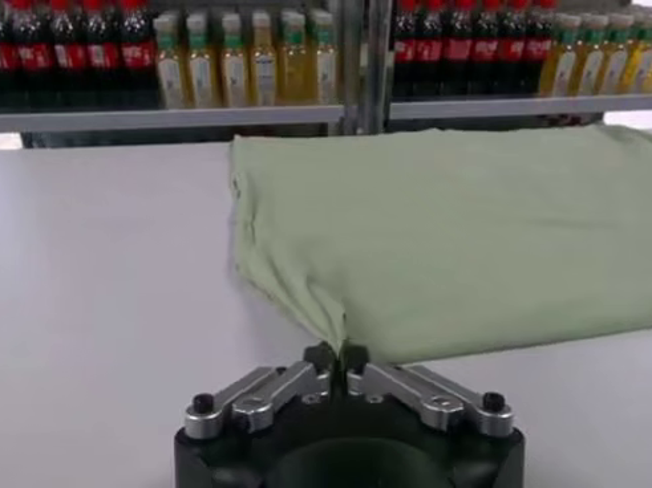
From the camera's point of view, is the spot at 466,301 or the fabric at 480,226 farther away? The fabric at 480,226.
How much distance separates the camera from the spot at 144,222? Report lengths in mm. ~371 mm.
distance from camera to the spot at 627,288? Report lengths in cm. ~30.5 cm.
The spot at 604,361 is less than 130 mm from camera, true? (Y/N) N.
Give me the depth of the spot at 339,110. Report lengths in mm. ~1074 mm.
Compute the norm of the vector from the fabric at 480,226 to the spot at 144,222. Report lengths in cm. ~28.8 cm.
